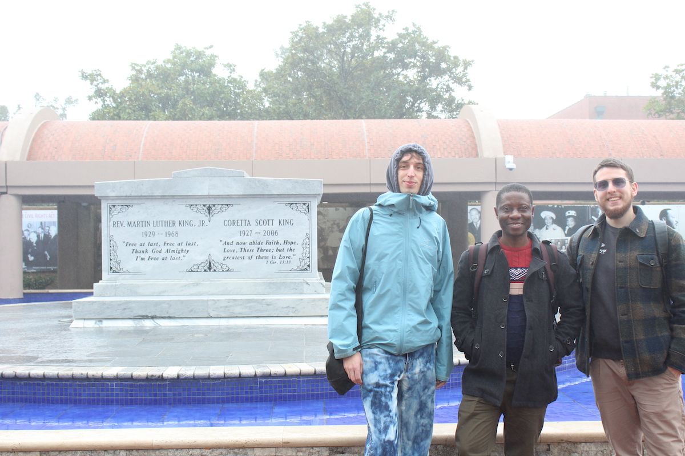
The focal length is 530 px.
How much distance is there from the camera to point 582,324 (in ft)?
9.12

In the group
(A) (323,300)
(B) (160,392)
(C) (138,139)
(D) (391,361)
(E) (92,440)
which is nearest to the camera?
(D) (391,361)

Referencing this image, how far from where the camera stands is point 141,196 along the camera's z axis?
305 inches

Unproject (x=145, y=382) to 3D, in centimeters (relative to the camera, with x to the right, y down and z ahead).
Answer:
(-165, 130, 443)

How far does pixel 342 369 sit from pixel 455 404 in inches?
91.7

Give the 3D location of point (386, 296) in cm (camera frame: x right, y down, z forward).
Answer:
(22, 34, 261)

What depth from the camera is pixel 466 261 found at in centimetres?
280

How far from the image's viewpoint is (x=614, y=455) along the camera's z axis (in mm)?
3115

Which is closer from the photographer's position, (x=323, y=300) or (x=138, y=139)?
(x=323, y=300)

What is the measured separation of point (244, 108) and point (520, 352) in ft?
90.3

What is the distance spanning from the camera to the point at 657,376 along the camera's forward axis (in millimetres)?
2615

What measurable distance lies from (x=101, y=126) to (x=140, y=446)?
13.2 metres

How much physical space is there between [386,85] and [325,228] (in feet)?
45.0

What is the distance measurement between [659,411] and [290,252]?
580 cm

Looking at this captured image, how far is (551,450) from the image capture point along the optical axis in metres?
3.28

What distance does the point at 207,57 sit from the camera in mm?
33188

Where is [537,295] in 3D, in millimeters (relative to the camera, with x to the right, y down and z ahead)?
(981, 340, 2668)

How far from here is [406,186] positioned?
275cm

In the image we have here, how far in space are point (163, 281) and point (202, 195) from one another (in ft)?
4.50

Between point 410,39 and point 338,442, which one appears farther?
point 410,39

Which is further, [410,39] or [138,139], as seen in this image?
[410,39]

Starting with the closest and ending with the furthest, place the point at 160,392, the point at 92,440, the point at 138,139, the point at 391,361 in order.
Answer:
the point at 391,361
the point at 92,440
the point at 160,392
the point at 138,139

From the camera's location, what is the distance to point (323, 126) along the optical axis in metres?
14.8
